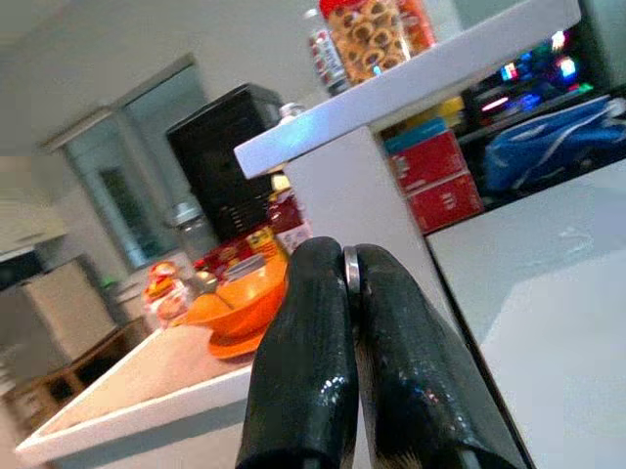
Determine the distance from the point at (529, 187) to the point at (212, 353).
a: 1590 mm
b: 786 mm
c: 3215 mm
b
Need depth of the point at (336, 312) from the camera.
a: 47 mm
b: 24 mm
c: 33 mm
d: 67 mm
d
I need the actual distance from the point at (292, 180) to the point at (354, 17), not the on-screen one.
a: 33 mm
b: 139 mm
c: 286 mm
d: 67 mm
c
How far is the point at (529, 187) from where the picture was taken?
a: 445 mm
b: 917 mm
b
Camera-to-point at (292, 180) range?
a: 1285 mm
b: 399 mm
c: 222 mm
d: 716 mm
b
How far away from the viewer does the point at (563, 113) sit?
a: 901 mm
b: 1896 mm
a
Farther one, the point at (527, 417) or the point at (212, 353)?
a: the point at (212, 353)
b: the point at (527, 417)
a
